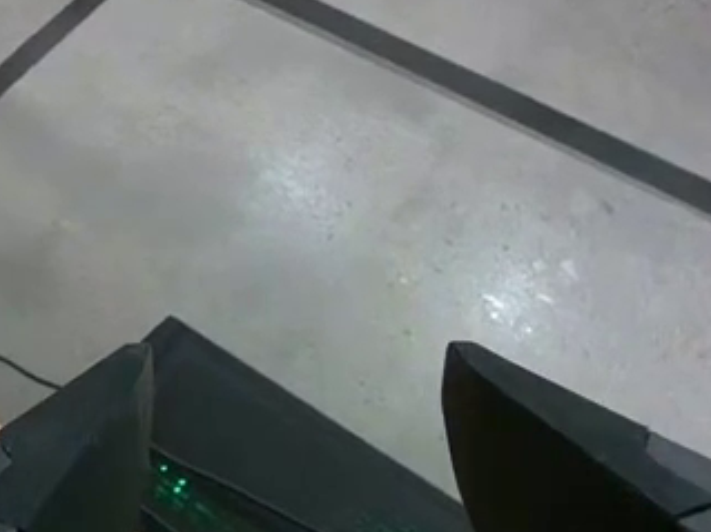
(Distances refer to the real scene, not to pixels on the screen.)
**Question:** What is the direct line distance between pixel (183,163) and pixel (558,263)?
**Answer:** 757mm.

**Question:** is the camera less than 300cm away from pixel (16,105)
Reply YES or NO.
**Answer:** YES.

